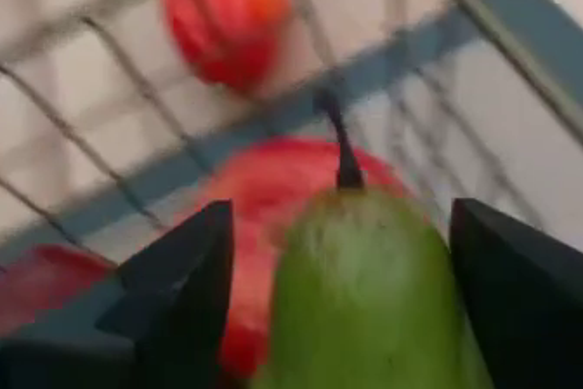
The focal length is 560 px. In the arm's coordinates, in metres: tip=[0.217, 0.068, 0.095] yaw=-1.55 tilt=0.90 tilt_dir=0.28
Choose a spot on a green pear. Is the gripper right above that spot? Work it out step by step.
Green pear: pixel (363, 296)
Going straight down, the gripper lands at: (341, 220)
Offset right in the image ≈ 0.008 m
Offset up in the image ≈ -0.018 m
Image right, in the arm's axes = (cos(yaw), sin(yaw)) = (cos(-1.55), sin(-1.55)) = (0.021, -1.000)
Image up, in the arm's axes = (-sin(yaw), cos(yaw)) = (1.000, 0.021)
Move = offset right × image right + offset up × image up = 0.008 × (0.021, -1.000) + (-0.018) × (1.000, 0.021) = (-0.018, -0.008) m
Goal = tip + move = (0.217, 0.068) + (-0.018, -0.008) = (0.199, 0.060) m
Distance to move = √((-0.018)² + (-0.008)²) = 0.01970 m
Lined up (within 0.02 m)? 0.01970 < 0.02, so yes
